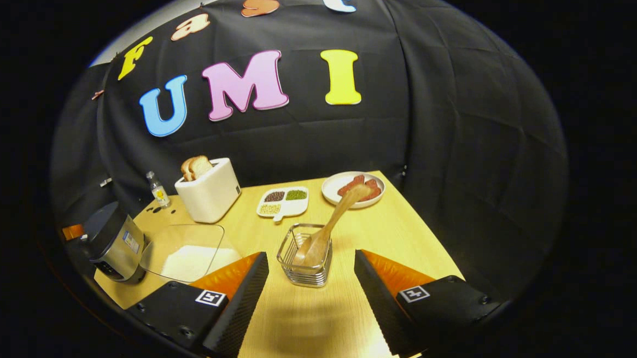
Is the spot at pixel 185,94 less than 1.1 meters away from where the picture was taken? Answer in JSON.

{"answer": true}

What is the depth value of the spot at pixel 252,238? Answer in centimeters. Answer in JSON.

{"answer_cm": 41.8}

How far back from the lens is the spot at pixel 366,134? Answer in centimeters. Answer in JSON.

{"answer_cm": 81.1}

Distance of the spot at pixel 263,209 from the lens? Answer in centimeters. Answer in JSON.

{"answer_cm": 53.4}

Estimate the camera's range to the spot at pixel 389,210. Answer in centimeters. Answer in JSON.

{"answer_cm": 45.8}

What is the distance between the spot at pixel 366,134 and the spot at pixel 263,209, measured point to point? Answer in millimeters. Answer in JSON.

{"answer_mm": 611}

